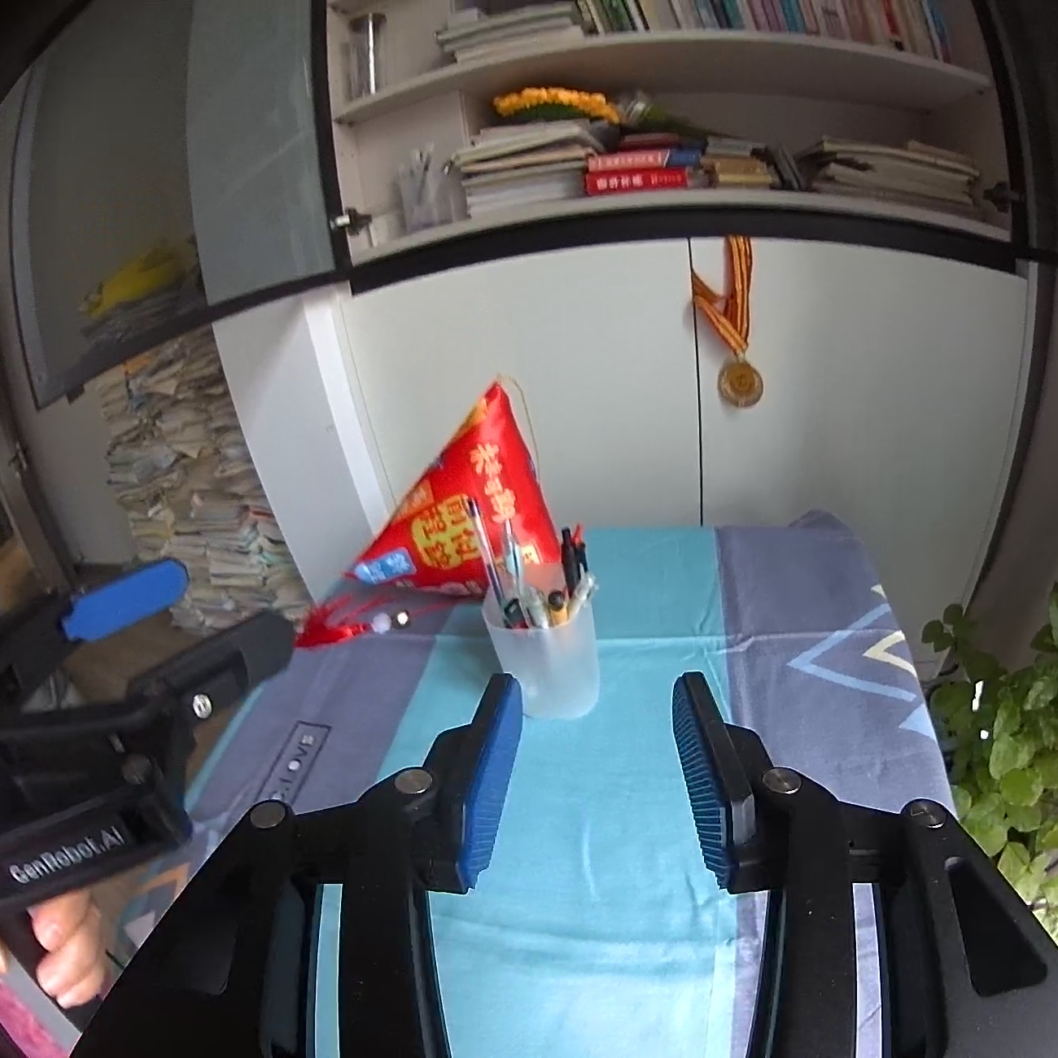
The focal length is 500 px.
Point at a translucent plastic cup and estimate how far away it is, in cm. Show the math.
Location: (552, 662)
Opposite edges: (497, 655), (597, 655)
Span in pixels = 597 − 497 = 100 px
Actual span ≈ 6.7 cm
Distance = focal length × actual span / span in pixels = 500 × 6.7 / 100 = 33.5 cm
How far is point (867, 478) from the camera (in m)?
0.676
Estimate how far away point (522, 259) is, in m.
0.573
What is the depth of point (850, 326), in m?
0.557
